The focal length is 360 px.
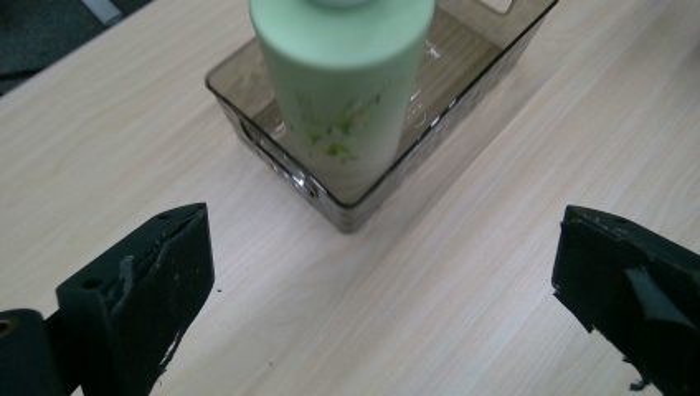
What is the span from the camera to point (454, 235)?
30.4 centimetres

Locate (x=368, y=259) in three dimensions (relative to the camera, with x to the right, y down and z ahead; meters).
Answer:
(0.016, 0.051, 0.297)

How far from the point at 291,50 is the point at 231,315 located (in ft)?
0.72

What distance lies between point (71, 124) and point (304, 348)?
30.9 centimetres

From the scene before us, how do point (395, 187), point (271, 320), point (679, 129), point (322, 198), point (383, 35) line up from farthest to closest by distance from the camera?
point (679, 129) → point (395, 187) → point (271, 320) → point (322, 198) → point (383, 35)

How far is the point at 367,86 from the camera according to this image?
0.15 meters

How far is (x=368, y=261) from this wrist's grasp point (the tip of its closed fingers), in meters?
0.19

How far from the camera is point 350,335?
0.911 feet

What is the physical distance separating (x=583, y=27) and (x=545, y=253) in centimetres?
26.1

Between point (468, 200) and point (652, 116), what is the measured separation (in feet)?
0.68

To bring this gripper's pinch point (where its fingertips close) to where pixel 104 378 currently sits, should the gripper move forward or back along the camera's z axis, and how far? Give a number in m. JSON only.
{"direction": "back", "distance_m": 0.055}

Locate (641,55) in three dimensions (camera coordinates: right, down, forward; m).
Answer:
(0.303, -0.149, 0.369)

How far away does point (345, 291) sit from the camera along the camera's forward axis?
0.948 ft

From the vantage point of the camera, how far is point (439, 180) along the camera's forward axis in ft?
1.05

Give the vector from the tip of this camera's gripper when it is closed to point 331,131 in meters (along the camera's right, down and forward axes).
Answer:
(-0.019, -0.042, 0.070)

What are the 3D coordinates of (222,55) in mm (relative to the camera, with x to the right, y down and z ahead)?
(-133, -149, 372)

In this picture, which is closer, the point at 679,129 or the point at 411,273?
the point at 411,273

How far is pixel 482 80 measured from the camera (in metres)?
0.28

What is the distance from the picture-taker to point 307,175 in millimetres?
244

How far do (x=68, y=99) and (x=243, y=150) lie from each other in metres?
0.19

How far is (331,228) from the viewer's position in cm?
30.6

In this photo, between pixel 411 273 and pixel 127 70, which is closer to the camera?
pixel 411 273

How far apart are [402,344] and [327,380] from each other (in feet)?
0.20

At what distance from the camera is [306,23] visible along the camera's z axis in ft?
0.46

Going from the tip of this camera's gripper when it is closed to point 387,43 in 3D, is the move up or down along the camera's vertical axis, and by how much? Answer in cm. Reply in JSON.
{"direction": "up", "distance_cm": 6.9}

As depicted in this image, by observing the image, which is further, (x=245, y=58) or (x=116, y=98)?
(x=116, y=98)

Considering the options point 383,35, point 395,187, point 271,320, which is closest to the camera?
point 383,35
